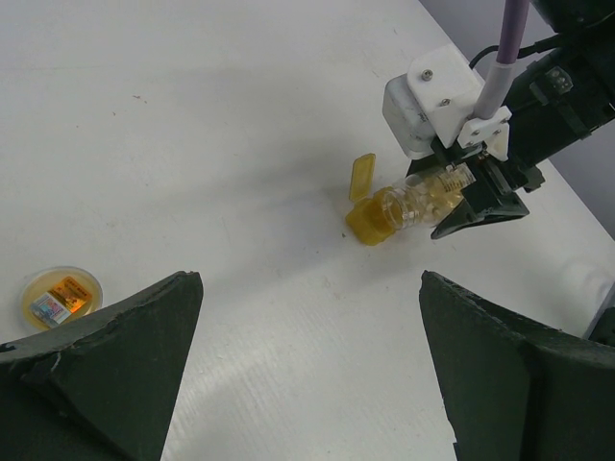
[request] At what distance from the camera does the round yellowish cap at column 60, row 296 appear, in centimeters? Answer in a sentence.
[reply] The camera sees the round yellowish cap at column 60, row 296 at a depth of 20.9 cm.
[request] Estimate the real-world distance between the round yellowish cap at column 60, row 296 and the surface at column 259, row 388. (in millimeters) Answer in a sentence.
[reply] The real-world distance between the round yellowish cap at column 60, row 296 and the surface at column 259, row 388 is approximately 131 mm.
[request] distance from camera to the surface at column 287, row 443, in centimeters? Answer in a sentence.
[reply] Seen from the camera, the surface at column 287, row 443 lies at a depth of 23.5 cm.
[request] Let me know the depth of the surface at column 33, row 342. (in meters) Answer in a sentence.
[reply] The surface at column 33, row 342 is at a depth of 0.078 m.
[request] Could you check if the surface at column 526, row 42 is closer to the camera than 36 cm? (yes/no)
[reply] no
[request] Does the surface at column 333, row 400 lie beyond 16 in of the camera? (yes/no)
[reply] no
